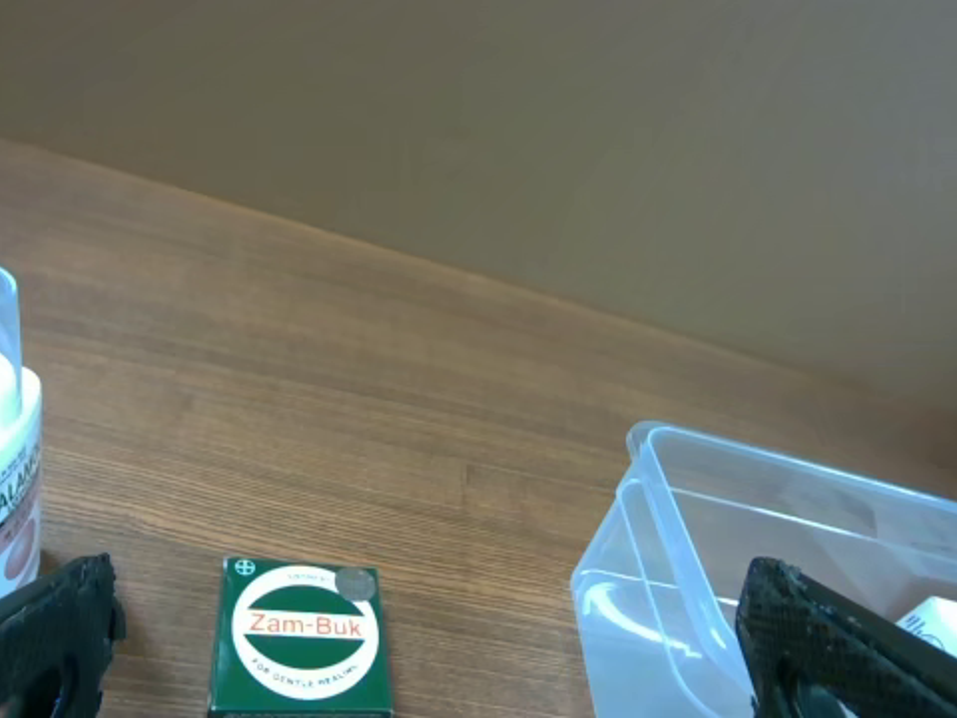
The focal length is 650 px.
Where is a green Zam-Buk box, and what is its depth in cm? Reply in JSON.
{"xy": [300, 637], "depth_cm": 23.9}
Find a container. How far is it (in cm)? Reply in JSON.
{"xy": [720, 505], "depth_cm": 31.5}
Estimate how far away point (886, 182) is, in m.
0.57
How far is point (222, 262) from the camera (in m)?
0.50
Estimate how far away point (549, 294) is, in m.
0.64
